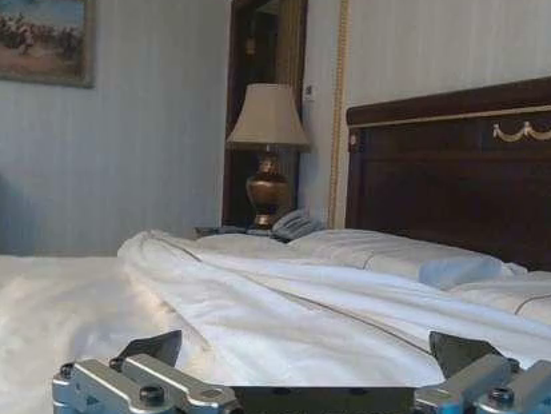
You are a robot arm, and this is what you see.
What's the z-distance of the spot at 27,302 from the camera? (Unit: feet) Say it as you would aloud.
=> three feet
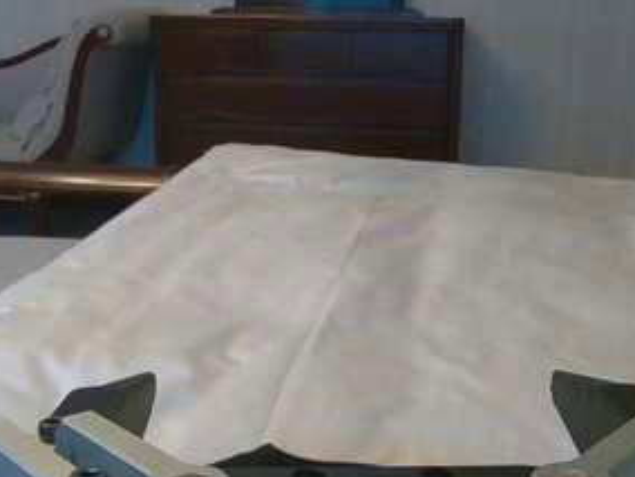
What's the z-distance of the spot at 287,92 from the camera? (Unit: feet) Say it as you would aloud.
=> ten feet
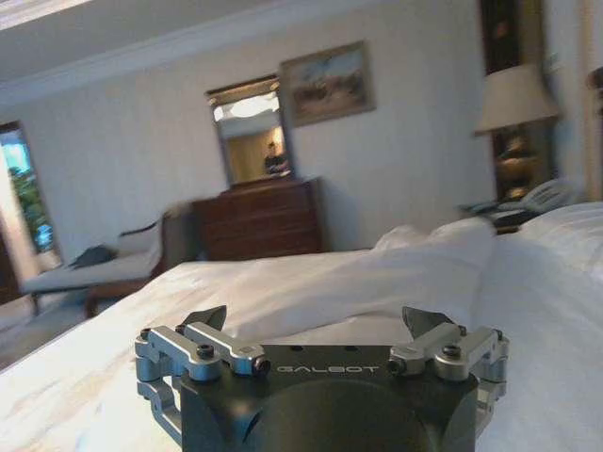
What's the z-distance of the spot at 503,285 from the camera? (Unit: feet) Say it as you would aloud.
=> four feet
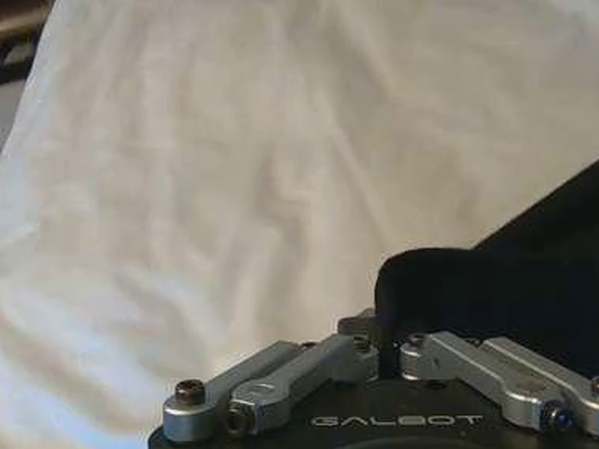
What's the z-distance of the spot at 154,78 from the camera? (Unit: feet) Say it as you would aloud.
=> three feet
